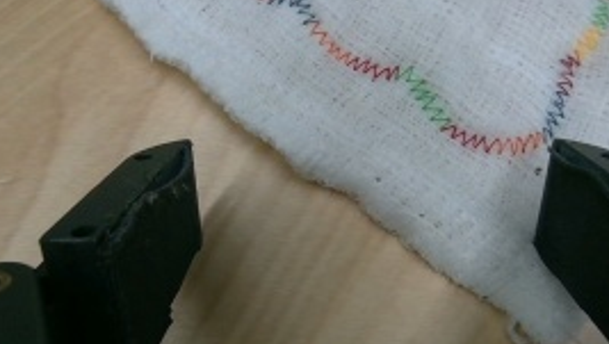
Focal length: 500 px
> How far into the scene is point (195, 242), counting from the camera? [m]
~0.100 m.
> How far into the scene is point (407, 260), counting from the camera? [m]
~0.101 m.
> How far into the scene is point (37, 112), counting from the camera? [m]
~0.118 m.
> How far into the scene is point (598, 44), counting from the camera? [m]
~0.118 m.
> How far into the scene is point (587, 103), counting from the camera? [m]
~0.112 m.
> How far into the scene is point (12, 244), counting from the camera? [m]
~0.106 m.
